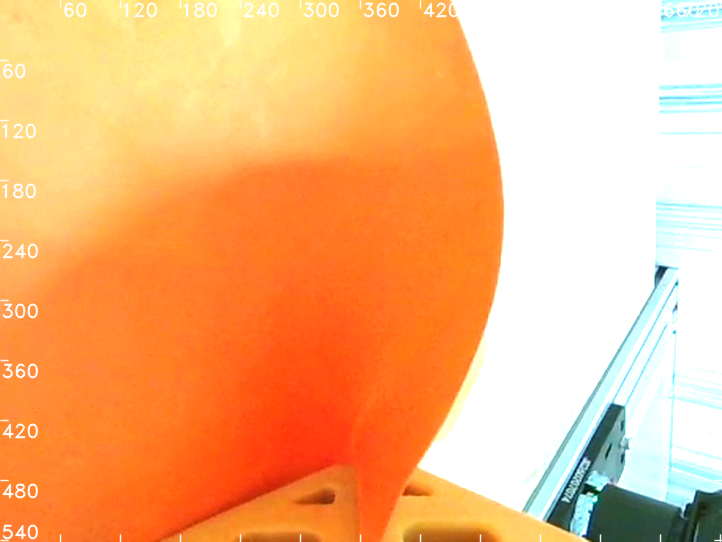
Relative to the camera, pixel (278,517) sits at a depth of 7.3 centimetres.
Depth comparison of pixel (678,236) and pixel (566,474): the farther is pixel (678,236).
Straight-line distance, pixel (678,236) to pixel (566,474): 32.1 centimetres.
